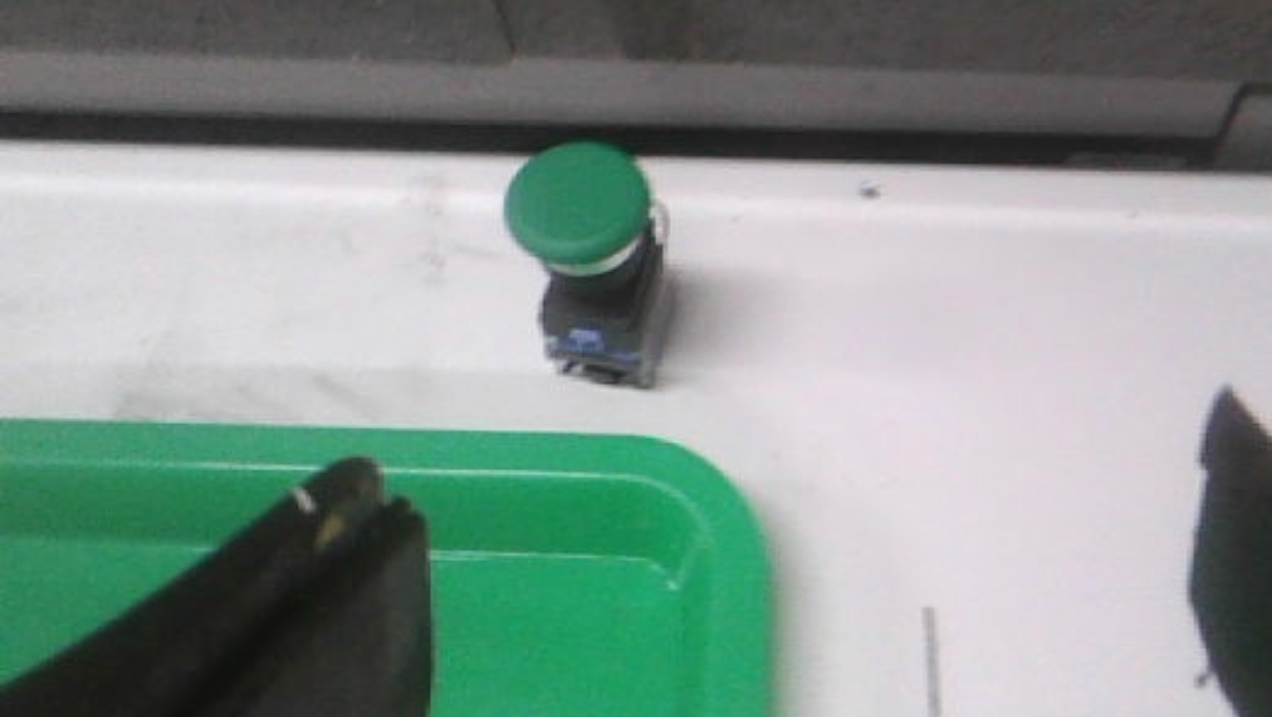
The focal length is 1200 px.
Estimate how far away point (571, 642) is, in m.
0.32
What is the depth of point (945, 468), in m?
0.34
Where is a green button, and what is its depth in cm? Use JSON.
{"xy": [578, 199], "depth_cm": 31.0}
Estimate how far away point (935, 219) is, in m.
0.40
